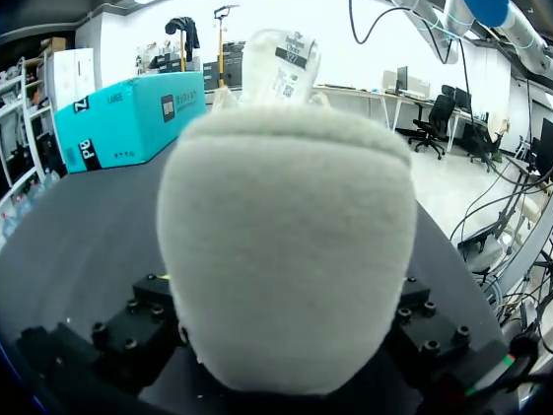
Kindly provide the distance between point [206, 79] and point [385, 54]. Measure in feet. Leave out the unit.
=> 9.0
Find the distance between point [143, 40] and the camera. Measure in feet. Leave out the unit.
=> 6.7
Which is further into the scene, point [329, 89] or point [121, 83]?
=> point [329, 89]
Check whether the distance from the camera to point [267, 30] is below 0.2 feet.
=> No.
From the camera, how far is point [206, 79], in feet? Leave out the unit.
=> 7.5
